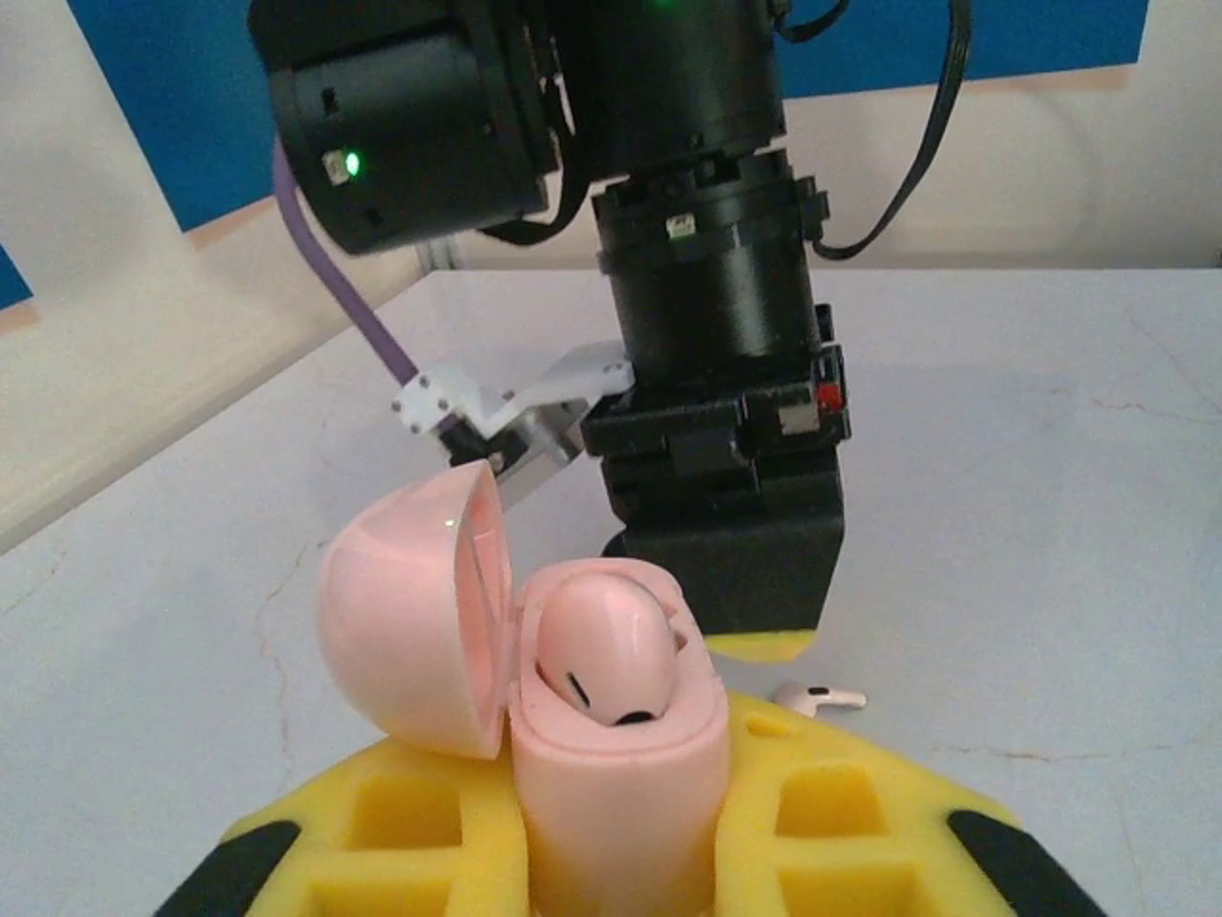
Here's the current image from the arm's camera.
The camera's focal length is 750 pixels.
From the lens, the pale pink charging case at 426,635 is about 6 centimeters away.
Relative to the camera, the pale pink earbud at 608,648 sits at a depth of 7 centimeters.
